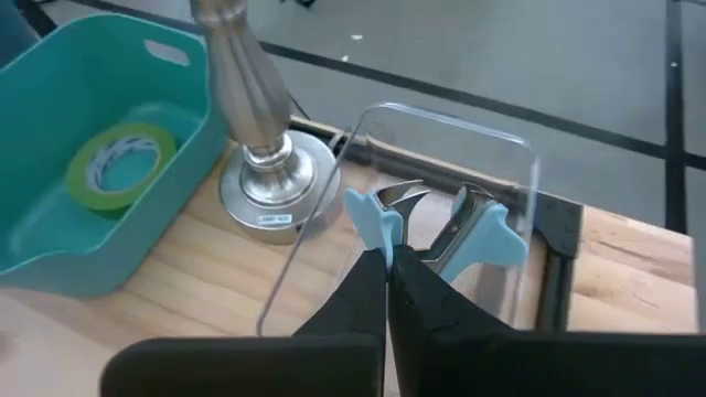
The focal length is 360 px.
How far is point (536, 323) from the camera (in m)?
0.321
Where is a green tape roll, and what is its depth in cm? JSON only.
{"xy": [108, 159], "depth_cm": 42.1}
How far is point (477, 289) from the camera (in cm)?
34.1
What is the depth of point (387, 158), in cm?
40.6
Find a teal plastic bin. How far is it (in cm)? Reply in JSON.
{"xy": [114, 72], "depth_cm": 42.3}
